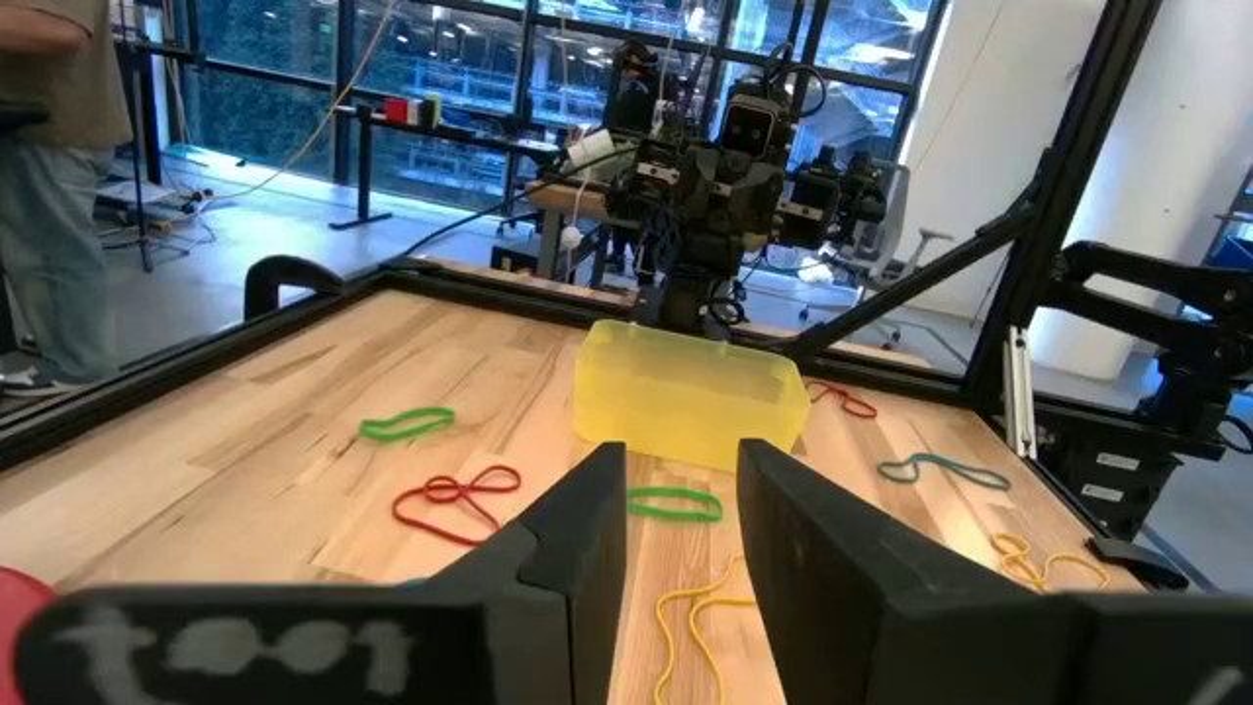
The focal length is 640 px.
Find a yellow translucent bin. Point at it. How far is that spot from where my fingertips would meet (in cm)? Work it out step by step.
Where the fingertips would meet: pixel (689, 469), depth ≈ 11.0 cm
Yellow translucent bin: pixel (680, 394), depth ≈ 48.5 cm
Forward = object depth - fingertip depth = 48.5 - 11.0 = 37.5 cm
Right of the fingertips ≈ 2.7 cm
Down from the fingertips ≈ 0.8 cm
Distance = sqrt(forward^2 + right^2 + down^2) = sqrt(37.5^2 + 2.7^2 + 0.8^2) = 37.6 cm
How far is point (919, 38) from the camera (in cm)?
361.9
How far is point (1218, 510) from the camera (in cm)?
258.1
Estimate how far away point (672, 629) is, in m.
0.335
